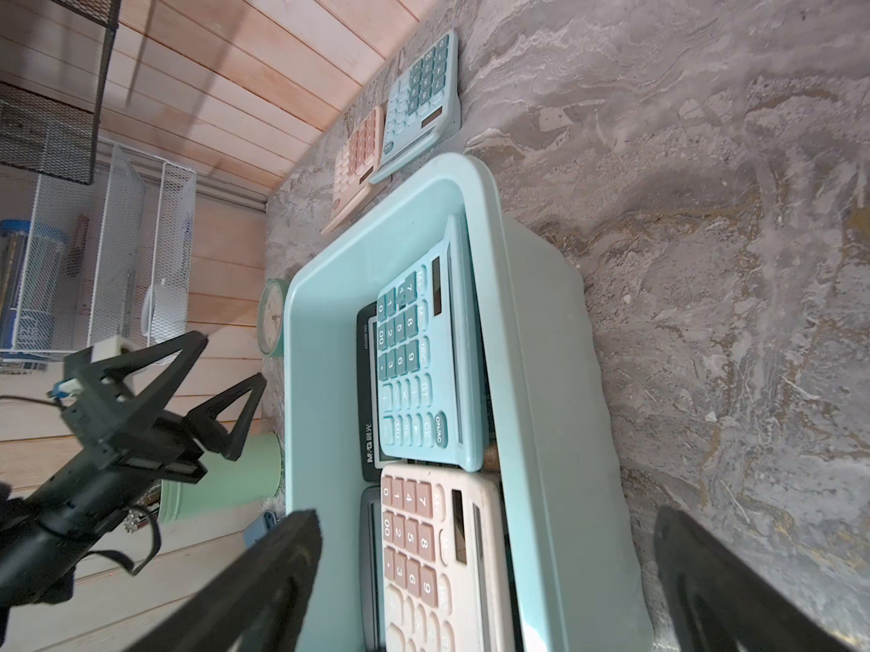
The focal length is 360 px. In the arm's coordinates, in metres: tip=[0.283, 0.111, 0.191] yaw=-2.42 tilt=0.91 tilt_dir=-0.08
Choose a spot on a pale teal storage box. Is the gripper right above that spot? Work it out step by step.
Pale teal storage box: pixel (577, 571)
Going straight down, the gripper lands at: (684, 440)
Error right in the picture ≈ -0.018 m
Error up in the picture ≈ -0.042 m
Picture right, in the arm's axes = (cos(yaw), sin(yaw)) = (cos(-2.42), sin(-2.42)) = (-0.751, -0.661)
Picture up, in the arm's axes = (-sin(yaw), cos(yaw)) = (0.661, -0.751)
Move = error right × picture right + error up × picture up = -0.018 × (-0.751, -0.661) + (-0.042) × (0.661, -0.751) = (-0.014, 0.043) m
New position = tip + move = (0.283, 0.111) + (-0.014, 0.043) = (0.269, 0.154) m
Length of the move = √((-0.014)² + 0.043²) = 0.045 m
Lined up (within 0.02 m)? 0.045 ≥ 0.02, so no
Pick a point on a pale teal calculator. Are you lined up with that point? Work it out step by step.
Pale teal calculator: pixel (429, 336)
Going straight down, the gripper lands at: (684, 440)
Error right in the picture ≈ -0.104 m
Error up in the picture ≈ 0.059 m
Picture right, in the arm's axes = (cos(yaw), sin(yaw)) = (cos(-2.42), sin(-2.42)) = (-0.751, -0.661)
Picture up, in the arm's axes = (-sin(yaw), cos(yaw)) = (0.661, -0.751)
Move = error right × picture right + error up × picture up = -0.104 × (-0.751, -0.661) + 0.059 × (0.661, -0.751) = (0.117, 0.024) m
New position = tip + move = (0.283, 0.111) + (0.117, 0.024) = (0.400, 0.135) m
Length of the move = √(0.117² + 0.024²) = 0.119 m
Lined up (within 0.02 m)? 0.119 ≥ 0.02, so no
